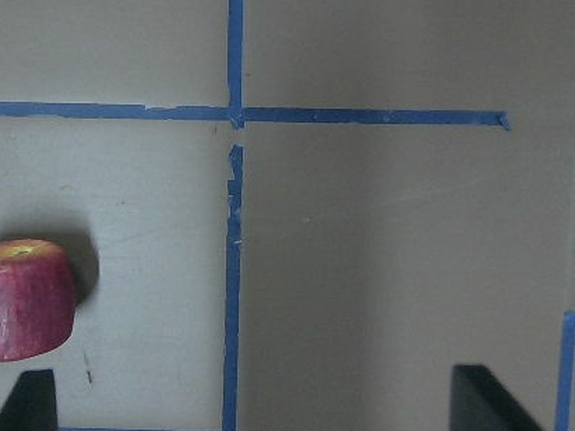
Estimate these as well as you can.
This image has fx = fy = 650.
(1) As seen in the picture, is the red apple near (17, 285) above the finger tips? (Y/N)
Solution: Y
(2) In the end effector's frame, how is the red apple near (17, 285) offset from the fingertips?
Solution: 12.6 centimeters to the left, 5.3 centimeters down, 23.2 centimeters forward
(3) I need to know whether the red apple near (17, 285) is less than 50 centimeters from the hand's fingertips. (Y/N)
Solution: Y
